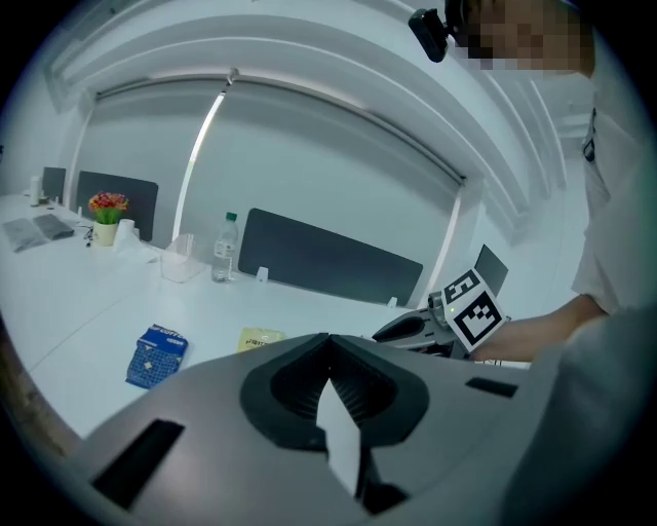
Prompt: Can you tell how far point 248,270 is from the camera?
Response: From the viewpoint of this photo, point 248,270 is 0.526 m away.

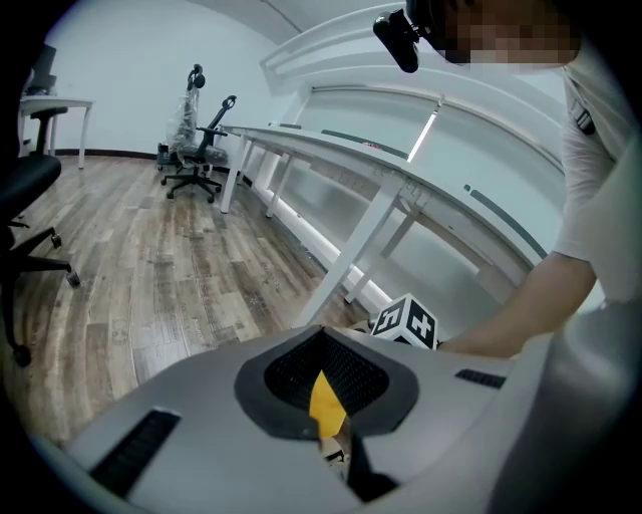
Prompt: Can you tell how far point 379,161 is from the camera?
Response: From the viewpoint of this photo, point 379,161 is 0.342 m away.

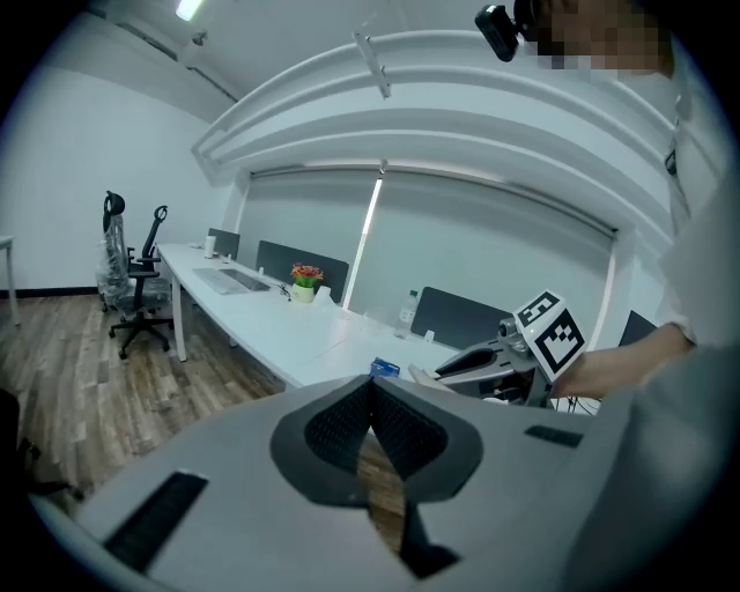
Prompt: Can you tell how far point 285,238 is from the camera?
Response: From the viewpoint of this photo, point 285,238 is 1.503 m away.

